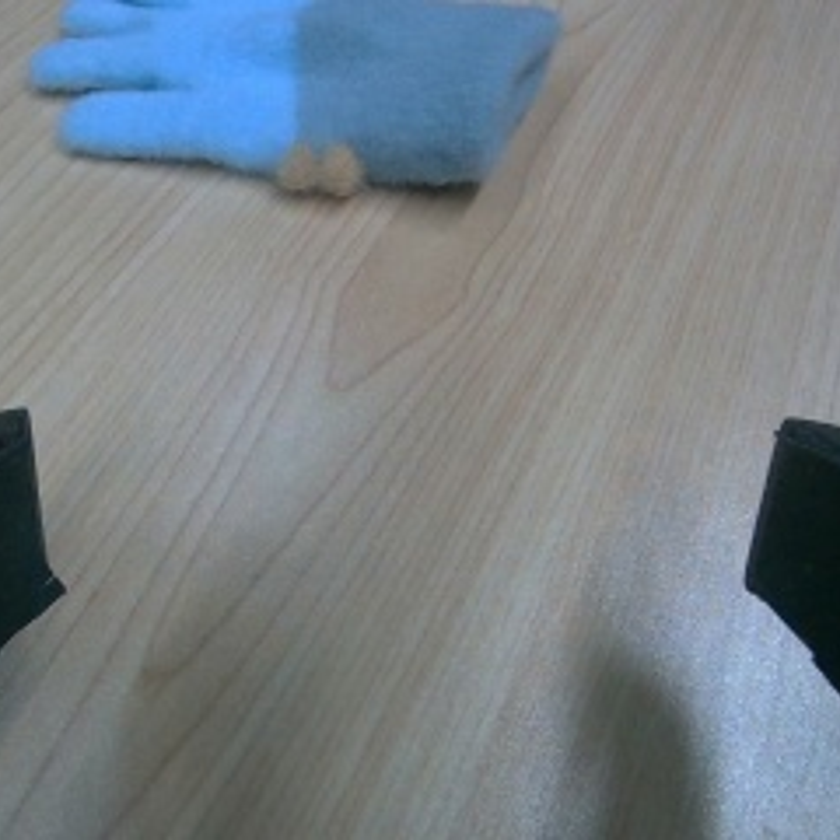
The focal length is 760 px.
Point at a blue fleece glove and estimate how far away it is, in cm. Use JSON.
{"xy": [327, 96], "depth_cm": 16.4}
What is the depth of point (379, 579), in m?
0.116
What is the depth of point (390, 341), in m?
0.142
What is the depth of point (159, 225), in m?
0.164
